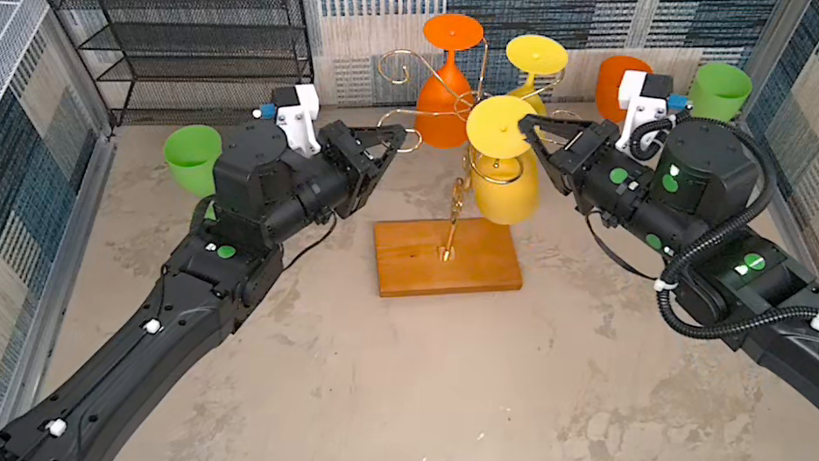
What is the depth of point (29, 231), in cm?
101.9
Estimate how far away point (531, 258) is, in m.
1.040
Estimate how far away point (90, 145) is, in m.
1.241
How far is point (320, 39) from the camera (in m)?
1.163
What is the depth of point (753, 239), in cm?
55.1
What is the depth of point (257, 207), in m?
0.578
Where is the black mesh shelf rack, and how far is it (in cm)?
(164, 17), 111.5 cm
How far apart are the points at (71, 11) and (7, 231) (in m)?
0.376
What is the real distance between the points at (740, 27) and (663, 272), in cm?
81.2
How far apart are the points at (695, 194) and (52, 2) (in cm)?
83.2
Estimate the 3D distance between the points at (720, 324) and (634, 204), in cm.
12.2
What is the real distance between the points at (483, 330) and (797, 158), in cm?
63.6
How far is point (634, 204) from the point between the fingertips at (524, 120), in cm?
15.1
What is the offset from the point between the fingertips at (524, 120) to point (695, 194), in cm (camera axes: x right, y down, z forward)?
10.3, 7.2, -17.1
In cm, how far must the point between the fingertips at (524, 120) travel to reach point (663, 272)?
22.2
